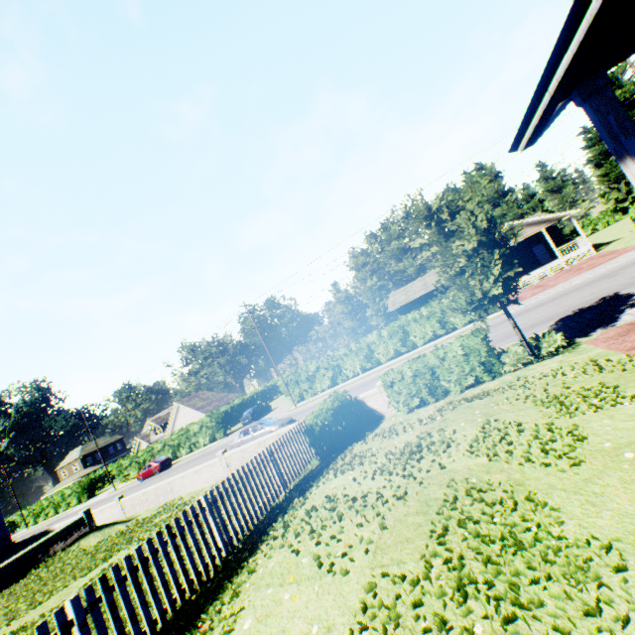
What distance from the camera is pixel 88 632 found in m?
4.09

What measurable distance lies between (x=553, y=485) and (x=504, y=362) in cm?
799

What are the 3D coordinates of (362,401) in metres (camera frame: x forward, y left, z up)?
(14.02, -1.99, -3.70)

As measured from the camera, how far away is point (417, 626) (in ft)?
9.25

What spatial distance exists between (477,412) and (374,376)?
742 inches

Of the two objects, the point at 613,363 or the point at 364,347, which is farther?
the point at 364,347

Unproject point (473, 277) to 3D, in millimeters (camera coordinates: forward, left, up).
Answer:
(10406, -5122, 1317)

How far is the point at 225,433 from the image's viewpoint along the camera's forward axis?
129ft

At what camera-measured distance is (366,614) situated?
3131 mm

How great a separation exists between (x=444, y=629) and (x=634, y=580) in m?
1.66

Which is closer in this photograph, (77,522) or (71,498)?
(77,522)

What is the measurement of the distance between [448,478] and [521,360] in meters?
7.85

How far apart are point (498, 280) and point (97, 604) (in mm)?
11616

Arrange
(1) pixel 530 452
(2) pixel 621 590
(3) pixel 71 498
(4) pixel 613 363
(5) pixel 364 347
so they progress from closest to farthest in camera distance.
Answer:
(2) pixel 621 590, (1) pixel 530 452, (4) pixel 613 363, (5) pixel 364 347, (3) pixel 71 498

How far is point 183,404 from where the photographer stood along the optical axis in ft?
175

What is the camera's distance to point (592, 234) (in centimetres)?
5716

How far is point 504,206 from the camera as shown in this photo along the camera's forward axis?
233 feet

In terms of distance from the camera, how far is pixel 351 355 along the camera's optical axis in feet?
102

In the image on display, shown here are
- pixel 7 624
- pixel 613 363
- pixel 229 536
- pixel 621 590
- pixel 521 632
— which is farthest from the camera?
pixel 7 624

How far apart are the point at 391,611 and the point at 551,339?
1063 centimetres

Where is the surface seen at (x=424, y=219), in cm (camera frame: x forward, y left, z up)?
(1142, -384, 352)

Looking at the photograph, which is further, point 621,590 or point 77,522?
point 77,522

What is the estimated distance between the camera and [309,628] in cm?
341
